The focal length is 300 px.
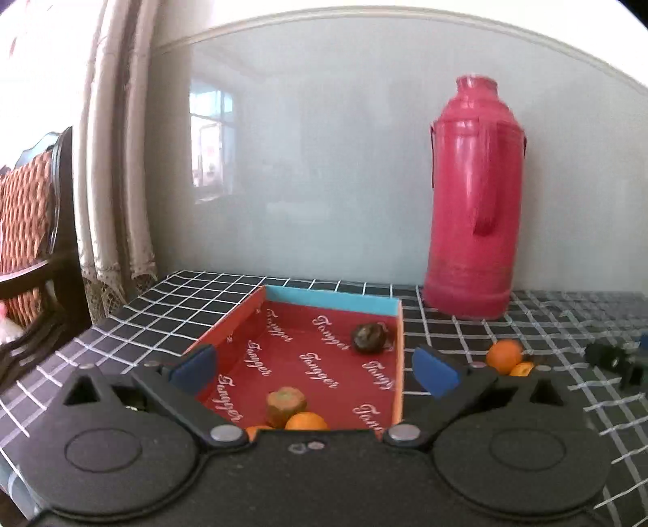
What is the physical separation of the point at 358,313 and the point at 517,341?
226 millimetres

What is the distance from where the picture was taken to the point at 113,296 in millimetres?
521

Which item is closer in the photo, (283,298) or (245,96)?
(283,298)

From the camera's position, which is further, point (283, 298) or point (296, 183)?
point (296, 183)

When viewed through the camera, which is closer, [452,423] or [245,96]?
[452,423]

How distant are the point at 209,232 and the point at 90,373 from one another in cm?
57.6

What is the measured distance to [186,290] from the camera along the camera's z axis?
1.647 ft

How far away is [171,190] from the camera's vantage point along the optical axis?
602mm

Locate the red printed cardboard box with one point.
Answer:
(399, 324)

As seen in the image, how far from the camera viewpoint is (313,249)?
579 mm

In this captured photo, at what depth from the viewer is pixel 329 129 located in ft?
1.670

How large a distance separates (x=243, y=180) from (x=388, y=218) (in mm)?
289

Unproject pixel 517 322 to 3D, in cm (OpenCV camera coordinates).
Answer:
(30.1, 7.2, 38.1)

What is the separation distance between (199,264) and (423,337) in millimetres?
495

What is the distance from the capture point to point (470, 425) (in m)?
0.058

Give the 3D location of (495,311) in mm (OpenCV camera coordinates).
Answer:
(266, 56, 396)

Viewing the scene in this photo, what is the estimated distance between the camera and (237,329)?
0.307m

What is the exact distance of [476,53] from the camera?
401 millimetres
